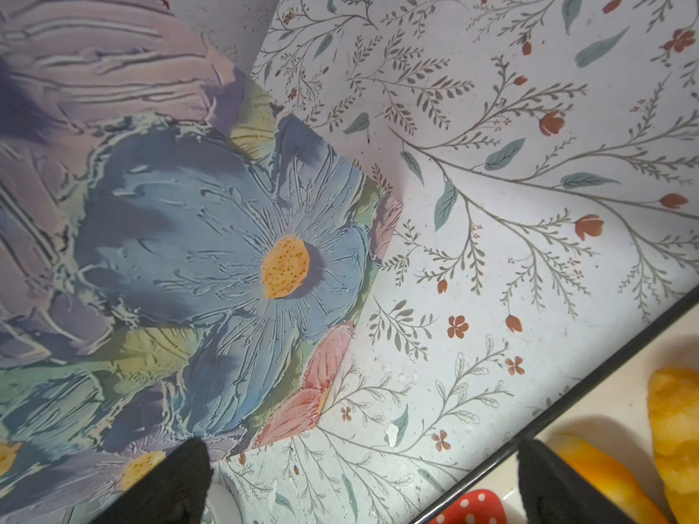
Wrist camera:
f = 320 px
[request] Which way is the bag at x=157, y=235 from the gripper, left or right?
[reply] Left.
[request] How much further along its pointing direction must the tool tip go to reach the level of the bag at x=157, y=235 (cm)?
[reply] 5.8 cm.
